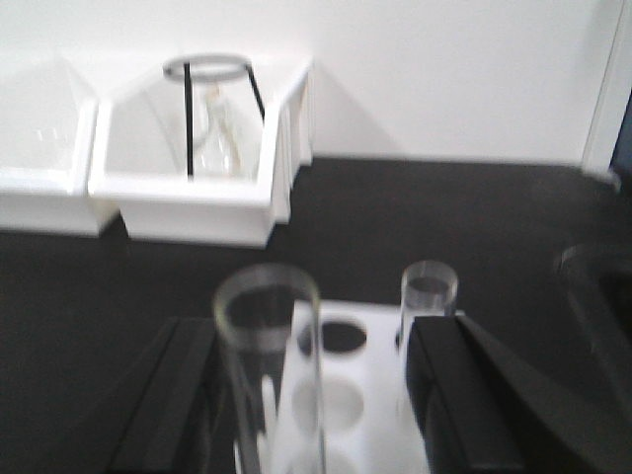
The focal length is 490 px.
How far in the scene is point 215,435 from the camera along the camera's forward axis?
0.27 metres

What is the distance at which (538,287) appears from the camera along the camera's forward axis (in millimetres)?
374

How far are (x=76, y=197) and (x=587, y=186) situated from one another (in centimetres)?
49.6

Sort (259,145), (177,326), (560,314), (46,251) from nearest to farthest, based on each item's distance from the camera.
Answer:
(177,326)
(560,314)
(46,251)
(259,145)

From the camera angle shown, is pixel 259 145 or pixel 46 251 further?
pixel 259 145

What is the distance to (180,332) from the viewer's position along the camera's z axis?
0.337 ft

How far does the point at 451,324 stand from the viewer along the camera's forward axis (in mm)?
109

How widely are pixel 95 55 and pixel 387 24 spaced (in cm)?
34.3

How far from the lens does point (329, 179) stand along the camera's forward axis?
0.54 m

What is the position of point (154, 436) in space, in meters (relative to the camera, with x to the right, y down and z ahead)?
(-0.024, 0.033, 0.074)

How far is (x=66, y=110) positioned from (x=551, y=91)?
552 millimetres

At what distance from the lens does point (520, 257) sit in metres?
0.41

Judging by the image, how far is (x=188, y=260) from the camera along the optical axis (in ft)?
1.35

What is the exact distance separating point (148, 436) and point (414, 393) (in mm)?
53

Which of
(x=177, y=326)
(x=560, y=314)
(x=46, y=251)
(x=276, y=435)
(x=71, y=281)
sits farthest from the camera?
(x=46, y=251)

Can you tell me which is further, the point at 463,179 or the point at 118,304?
the point at 463,179

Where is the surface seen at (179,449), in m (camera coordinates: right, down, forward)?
(-0.020, 0.034, 0.074)

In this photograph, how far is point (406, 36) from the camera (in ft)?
1.73

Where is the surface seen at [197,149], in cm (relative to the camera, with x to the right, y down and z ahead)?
(-11.4, -6.9, 47.5)

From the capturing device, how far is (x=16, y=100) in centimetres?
51.5

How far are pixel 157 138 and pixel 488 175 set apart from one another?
0.35 metres

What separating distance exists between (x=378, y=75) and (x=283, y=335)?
19.28 inches
